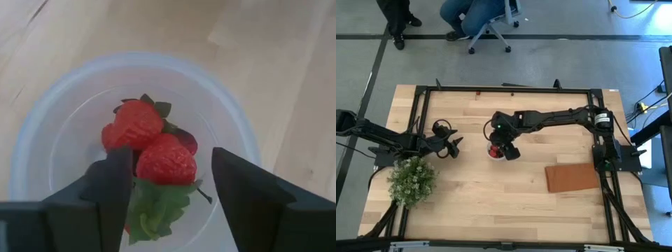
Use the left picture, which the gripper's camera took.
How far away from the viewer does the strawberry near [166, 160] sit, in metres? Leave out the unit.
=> 0.111
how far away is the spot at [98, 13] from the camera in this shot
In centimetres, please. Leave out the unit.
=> 18.8
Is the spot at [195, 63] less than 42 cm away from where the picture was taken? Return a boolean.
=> true
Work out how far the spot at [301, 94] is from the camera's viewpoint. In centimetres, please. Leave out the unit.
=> 20.6
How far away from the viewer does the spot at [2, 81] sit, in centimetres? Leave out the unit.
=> 16.4
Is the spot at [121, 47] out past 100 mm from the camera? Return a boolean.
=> true
